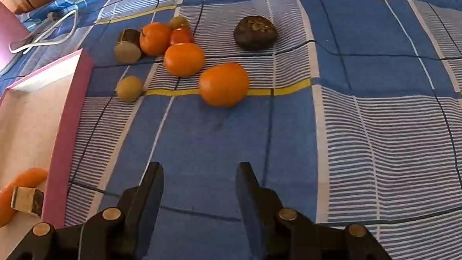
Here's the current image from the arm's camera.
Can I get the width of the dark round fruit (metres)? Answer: In reality, the dark round fruit is 0.044 m wide.
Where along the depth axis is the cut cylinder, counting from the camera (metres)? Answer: In camera coordinates, the cut cylinder has a depth of 0.263 m.
